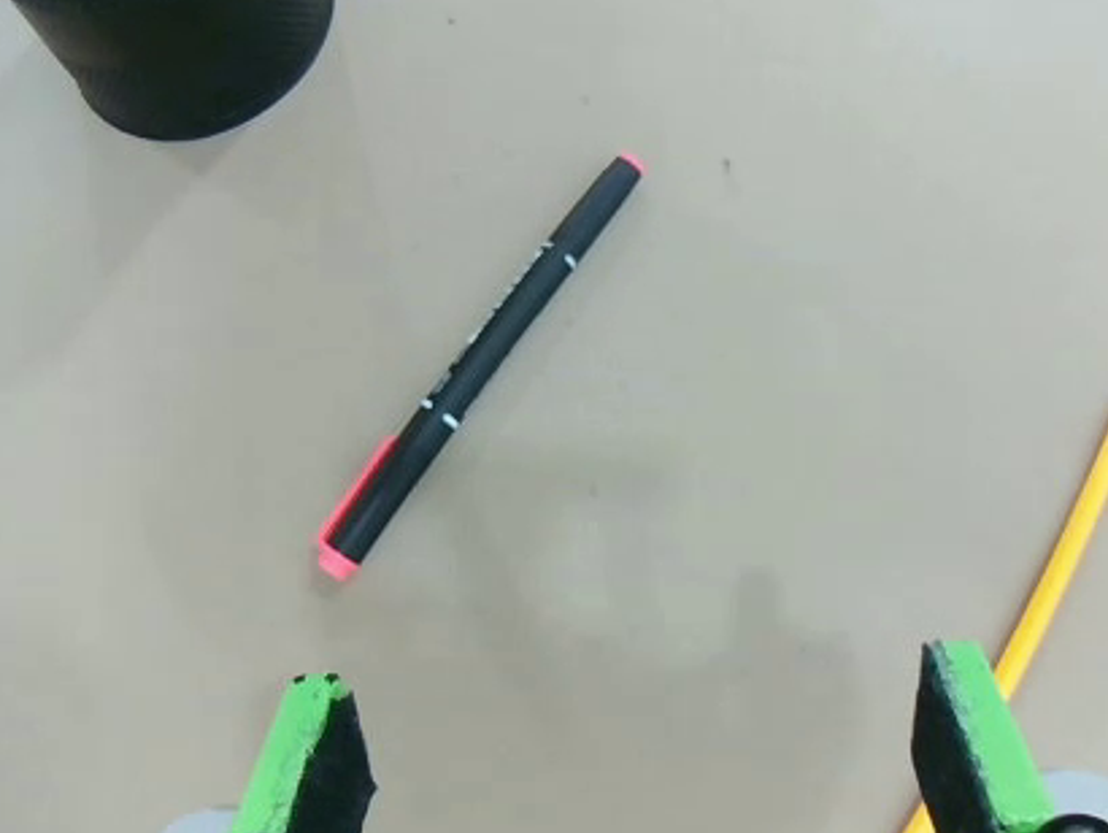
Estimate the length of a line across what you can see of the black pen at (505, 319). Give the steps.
Physical size ≈ 13.0 cm
Opposite edges: (325, 567), (624, 156)
Size in the image = √((624 − 325)² + (567 − 156)²) = 508 px
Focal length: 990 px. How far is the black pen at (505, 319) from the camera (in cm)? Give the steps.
Depth = focal length × physical size ÷ size in the image = 990 × 13.0 ÷ 508 = 25.3 cm
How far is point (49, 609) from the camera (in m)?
0.23
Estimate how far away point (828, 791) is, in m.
0.25
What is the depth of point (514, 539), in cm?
24.6
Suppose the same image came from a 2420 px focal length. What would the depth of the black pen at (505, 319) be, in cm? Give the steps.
Depth = focal length × physical size ÷ size in the image = 2420 × 13.0 ÷ 508 = 61.9 cm
